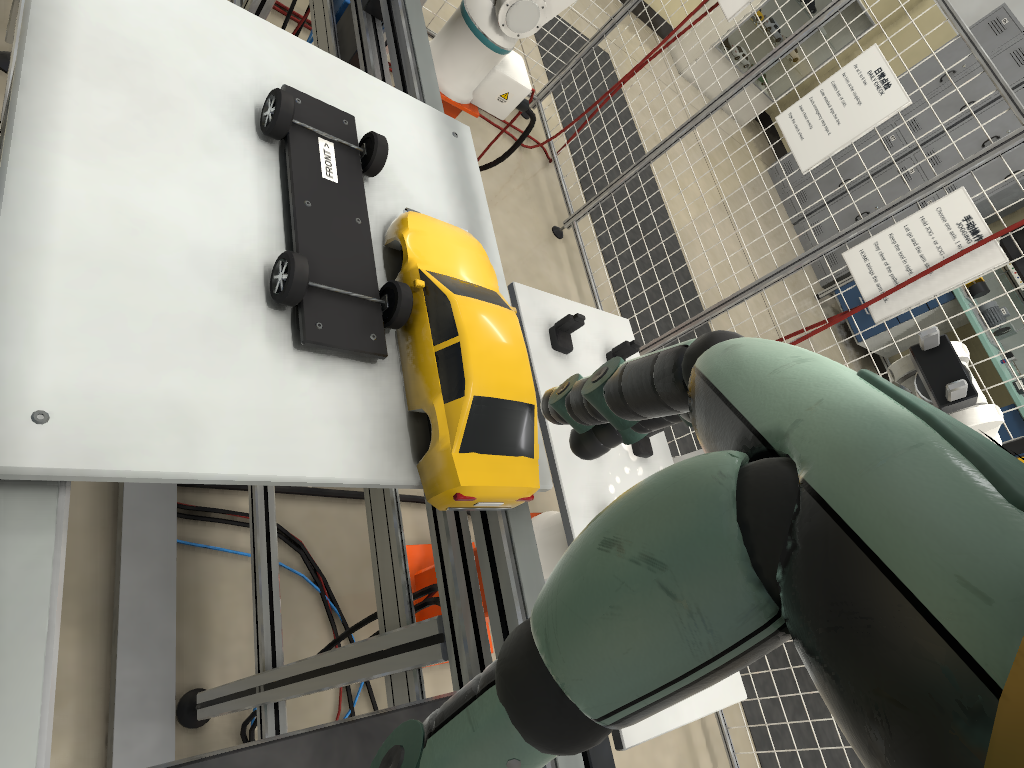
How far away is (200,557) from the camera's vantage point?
1154mm

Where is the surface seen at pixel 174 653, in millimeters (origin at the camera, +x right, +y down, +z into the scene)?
(-546, 436, 1026)

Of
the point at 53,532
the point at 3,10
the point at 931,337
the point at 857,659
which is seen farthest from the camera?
the point at 3,10

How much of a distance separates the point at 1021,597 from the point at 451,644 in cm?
58.1

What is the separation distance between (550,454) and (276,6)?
76.54 inches

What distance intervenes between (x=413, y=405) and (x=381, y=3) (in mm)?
640

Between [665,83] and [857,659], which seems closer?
[857,659]

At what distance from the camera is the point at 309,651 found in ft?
3.977

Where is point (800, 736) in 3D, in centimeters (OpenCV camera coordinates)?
(99.1, 121.0, 217.9)

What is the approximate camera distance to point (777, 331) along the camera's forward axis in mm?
3842

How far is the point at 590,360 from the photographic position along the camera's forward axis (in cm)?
76.5

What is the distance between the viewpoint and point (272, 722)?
0.832 metres

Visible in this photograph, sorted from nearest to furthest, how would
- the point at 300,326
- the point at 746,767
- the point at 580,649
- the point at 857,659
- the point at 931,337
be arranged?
the point at 857,659 < the point at 580,649 < the point at 300,326 < the point at 931,337 < the point at 746,767

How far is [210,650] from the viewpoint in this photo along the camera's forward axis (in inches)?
43.37

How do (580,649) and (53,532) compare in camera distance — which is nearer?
(580,649)

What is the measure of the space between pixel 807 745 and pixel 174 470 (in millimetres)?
2493

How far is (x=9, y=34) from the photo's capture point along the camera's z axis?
4.062 feet

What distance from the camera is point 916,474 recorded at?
63mm

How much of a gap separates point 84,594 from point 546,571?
752 mm

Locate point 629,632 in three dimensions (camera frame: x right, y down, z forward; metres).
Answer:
(0.014, 0.030, 0.076)

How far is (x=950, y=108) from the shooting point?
4.496 meters

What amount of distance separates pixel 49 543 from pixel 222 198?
25.8cm

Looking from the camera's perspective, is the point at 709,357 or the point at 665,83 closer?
the point at 709,357
